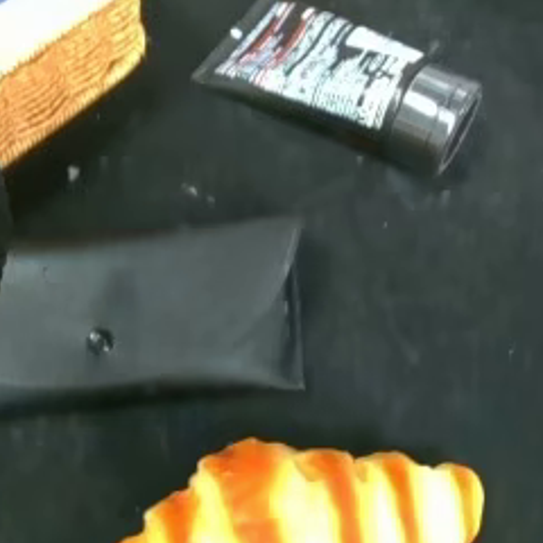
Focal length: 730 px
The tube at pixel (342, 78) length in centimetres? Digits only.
13.0

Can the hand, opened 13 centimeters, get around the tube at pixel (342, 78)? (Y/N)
Y

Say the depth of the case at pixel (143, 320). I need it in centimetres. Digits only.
28.2

